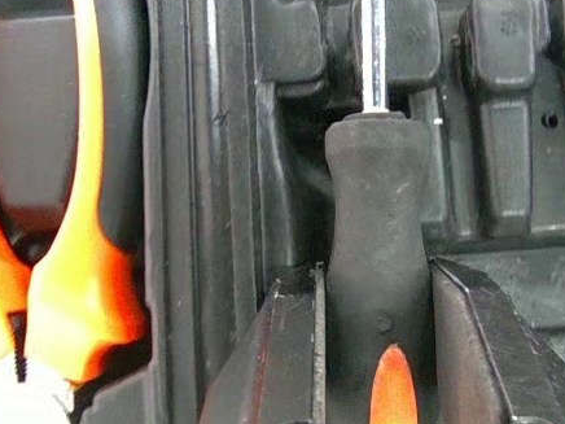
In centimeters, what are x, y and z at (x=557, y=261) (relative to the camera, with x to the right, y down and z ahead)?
(5.6, 1.0, 10.0)

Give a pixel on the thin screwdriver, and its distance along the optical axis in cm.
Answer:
(376, 329), 9.4 cm

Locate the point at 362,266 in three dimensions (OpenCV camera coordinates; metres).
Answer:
(0.016, 0.011, 0.100)

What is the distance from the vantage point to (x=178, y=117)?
9.8cm

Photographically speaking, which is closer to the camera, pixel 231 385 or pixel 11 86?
pixel 231 385

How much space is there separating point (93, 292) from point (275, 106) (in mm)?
48

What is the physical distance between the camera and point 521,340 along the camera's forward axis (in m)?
0.09

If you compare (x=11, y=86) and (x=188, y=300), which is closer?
(x=188, y=300)

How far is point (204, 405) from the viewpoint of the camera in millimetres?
87

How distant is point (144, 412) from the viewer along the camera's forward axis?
90 millimetres

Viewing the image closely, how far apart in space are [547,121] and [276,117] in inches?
2.13

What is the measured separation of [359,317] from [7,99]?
8.5cm

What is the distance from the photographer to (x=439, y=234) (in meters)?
0.09

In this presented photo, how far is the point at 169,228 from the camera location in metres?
0.09

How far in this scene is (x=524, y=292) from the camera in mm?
97

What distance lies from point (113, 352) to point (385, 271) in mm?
54

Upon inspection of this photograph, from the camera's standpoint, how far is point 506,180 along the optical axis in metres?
0.09

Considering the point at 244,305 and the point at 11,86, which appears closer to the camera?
the point at 244,305
